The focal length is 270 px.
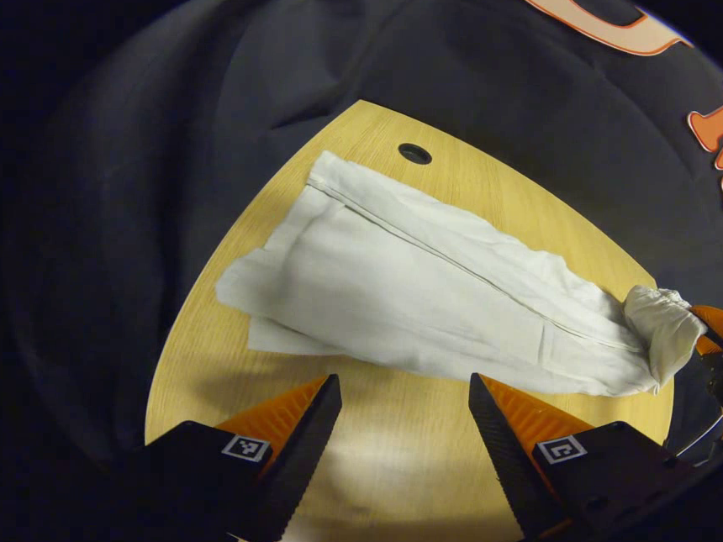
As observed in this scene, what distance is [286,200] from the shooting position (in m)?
0.266

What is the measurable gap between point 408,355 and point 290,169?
0.263 m

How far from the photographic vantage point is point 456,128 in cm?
40.0

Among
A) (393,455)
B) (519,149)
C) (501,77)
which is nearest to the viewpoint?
(393,455)

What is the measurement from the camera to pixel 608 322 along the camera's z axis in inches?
11.65

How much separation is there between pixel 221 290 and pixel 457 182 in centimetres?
34.7

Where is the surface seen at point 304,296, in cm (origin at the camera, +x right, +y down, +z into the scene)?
(-4.8, 2.4, 22.0)

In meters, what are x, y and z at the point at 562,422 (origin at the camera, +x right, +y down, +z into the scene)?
(0.076, 0.071, 0.069)

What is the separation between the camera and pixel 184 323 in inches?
7.38

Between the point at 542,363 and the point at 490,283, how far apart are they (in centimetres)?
12.9

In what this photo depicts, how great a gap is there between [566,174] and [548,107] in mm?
169

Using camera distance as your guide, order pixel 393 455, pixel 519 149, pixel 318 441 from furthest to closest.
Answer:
pixel 519 149 → pixel 393 455 → pixel 318 441

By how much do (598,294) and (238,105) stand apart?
0.706 metres

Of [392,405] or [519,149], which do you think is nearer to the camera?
[392,405]

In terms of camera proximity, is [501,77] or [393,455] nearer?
[393,455]

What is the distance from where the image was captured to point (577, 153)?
0.323 m

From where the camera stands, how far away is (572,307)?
0.976 feet

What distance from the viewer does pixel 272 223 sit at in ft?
0.817

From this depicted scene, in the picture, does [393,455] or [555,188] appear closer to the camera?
[393,455]

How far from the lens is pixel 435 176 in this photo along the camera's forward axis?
13.92 inches

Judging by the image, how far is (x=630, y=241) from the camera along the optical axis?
42.0 centimetres

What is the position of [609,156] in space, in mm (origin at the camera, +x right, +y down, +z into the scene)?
(436, -242, 285)

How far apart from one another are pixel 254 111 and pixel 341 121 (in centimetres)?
15.1
